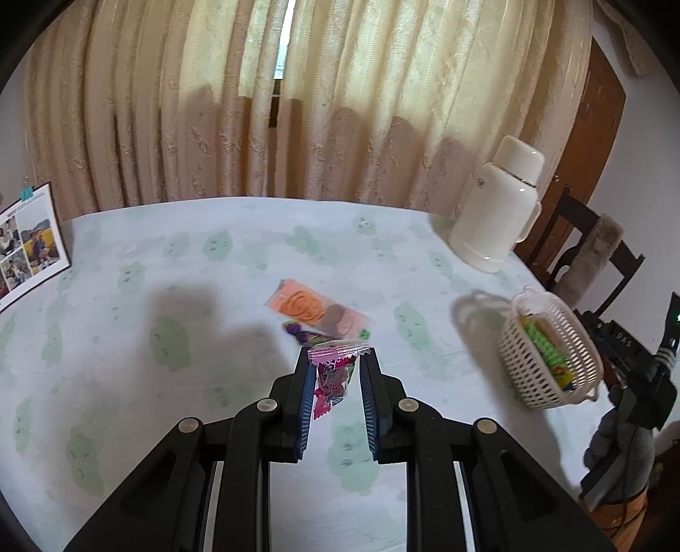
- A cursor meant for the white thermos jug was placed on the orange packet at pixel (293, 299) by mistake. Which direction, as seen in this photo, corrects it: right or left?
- right
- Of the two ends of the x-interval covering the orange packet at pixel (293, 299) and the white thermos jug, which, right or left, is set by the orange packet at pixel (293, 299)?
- left
